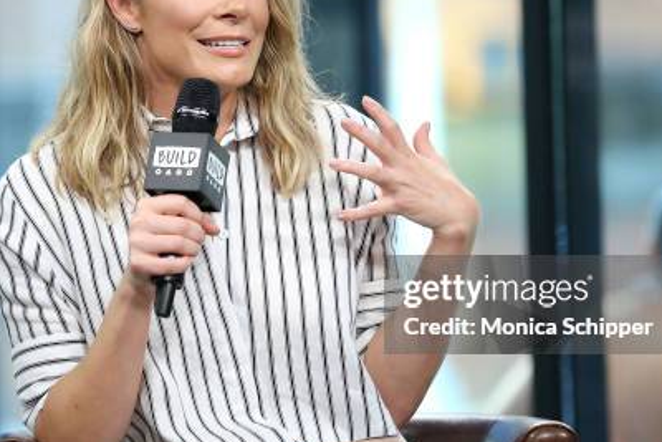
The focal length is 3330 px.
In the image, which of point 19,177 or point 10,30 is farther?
point 10,30

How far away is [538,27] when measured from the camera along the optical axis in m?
7.85

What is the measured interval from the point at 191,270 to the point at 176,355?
0.15 m

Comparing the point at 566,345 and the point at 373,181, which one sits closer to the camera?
the point at 373,181

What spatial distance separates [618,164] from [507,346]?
59cm

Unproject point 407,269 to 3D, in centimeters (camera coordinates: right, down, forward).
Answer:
(12, 7, 500)

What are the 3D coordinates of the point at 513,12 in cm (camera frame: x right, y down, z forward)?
(46, -52, 831)

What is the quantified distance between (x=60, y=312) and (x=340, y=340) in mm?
393

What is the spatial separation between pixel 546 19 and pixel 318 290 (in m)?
3.26

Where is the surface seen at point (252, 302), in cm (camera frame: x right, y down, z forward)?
(-11, 11, 467)

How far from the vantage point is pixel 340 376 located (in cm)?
464

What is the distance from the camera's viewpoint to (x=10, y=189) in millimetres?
4764

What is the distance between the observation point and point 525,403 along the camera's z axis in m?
8.23

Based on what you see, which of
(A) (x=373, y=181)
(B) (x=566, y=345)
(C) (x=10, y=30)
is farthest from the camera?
(C) (x=10, y=30)

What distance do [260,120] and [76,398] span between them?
624mm

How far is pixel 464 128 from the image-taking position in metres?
8.49

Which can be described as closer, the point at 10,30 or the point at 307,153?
the point at 307,153

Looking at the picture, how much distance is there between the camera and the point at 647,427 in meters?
8.12

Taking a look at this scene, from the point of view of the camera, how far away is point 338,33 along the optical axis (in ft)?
28.9

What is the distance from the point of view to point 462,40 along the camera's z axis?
27.9 ft

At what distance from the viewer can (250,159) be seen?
15.8 feet

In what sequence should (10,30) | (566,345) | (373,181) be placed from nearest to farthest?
(373,181), (566,345), (10,30)

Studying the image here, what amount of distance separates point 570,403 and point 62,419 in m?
3.64
